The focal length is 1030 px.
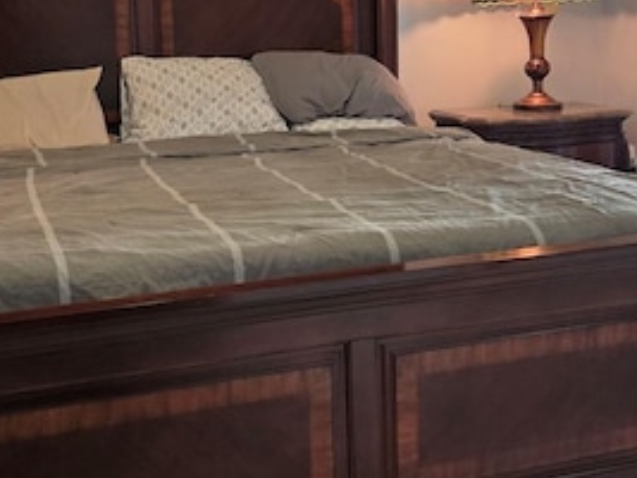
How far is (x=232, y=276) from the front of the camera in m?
1.85

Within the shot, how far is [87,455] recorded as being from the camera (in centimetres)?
177

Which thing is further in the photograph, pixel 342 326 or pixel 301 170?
pixel 301 170

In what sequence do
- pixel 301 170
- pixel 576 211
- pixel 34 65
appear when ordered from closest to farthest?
pixel 576 211
pixel 301 170
pixel 34 65

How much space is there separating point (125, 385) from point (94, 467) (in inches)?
5.8

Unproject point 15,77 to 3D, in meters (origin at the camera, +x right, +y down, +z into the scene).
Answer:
(-1.08, -0.57, 3.63)

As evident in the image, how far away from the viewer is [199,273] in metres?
1.83

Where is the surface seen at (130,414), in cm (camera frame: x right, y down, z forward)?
(-32, 30, 178)

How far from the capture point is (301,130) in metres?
3.46

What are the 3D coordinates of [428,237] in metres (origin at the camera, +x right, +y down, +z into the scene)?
(0.21, 0.00, 1.98)

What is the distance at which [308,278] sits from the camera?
1.83 metres

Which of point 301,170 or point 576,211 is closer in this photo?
point 576,211

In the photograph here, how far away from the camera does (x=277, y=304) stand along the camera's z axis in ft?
5.97

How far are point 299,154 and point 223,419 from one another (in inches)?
53.3

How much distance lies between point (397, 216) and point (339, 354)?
35cm

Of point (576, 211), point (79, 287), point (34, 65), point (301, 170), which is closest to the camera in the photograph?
point (79, 287)

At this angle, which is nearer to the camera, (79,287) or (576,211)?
(79,287)

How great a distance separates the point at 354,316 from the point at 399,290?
10 cm

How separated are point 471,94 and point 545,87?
1.37ft

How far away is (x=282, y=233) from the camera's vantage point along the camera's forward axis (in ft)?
6.45

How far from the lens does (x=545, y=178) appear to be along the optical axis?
97.4 inches

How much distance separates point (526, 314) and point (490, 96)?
9.13ft

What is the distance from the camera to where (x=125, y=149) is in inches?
120
